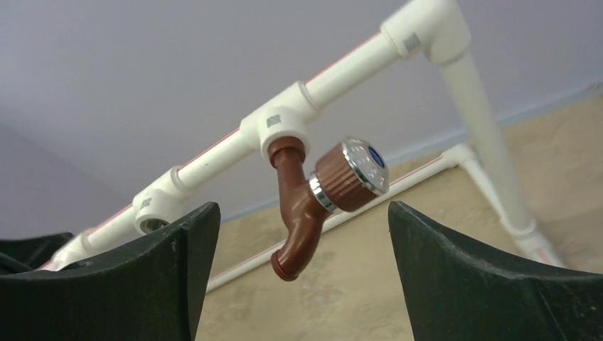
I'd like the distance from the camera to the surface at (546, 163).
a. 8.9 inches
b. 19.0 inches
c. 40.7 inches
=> b
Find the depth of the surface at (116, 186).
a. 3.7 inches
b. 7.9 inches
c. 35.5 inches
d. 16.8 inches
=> c
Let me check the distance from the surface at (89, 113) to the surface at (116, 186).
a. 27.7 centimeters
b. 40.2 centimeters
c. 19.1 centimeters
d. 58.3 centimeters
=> a
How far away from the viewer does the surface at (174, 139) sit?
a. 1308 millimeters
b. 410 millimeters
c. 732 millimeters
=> c
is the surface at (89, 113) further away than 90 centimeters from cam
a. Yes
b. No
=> b
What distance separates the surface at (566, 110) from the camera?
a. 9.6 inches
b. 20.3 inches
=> b
